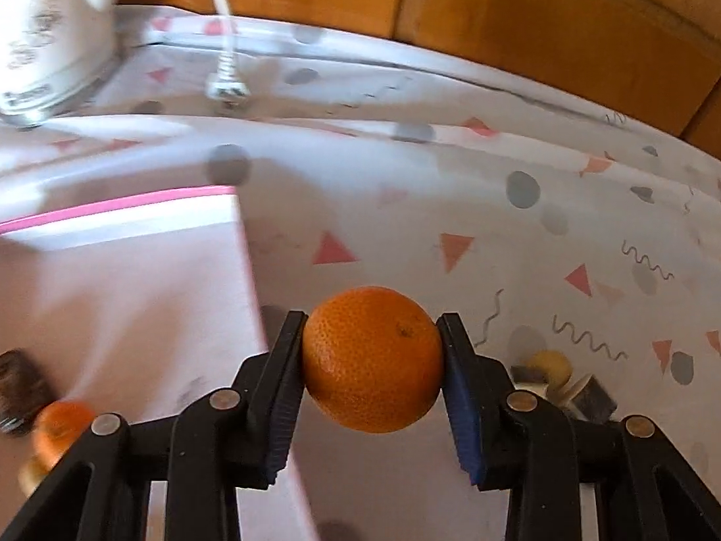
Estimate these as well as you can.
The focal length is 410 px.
Side to side, the width of the small fruit at <372, 356> is about 3.4 centimetres.
In camera coordinates, the small fruit at <372, 356> has a depth of 9.0 centimetres.
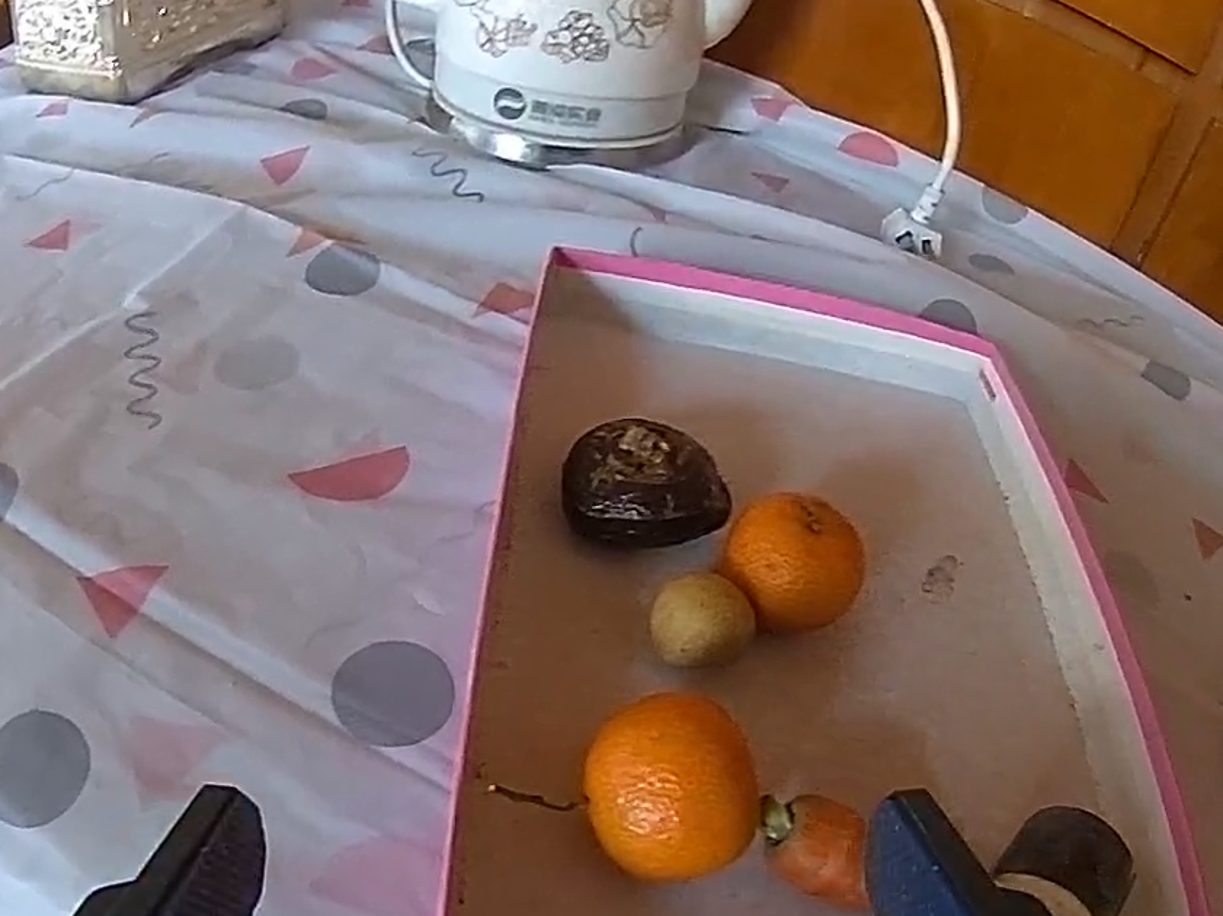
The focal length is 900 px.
Side to side, the width of the dark brown fruit at <637, 486> is about 4.6 centimetres.
In camera coordinates, the white electric kettle has a depth of 37.5 centimetres.
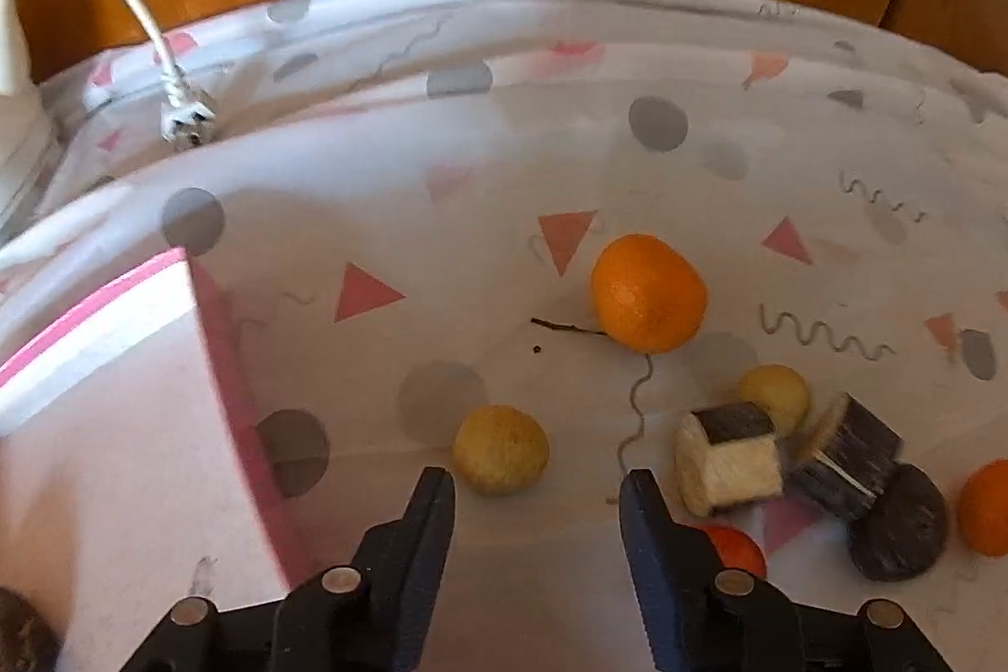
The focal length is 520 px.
Side to side, the width of the small yellow fruit at <498, 441> is about 2.7 centimetres.
In camera coordinates, the small yellow fruit at <498, 441> has a depth of 14.3 centimetres.
